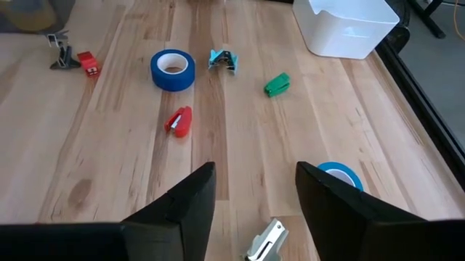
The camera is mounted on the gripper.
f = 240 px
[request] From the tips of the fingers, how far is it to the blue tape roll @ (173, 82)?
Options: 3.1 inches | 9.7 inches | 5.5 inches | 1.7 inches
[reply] 9.7 inches
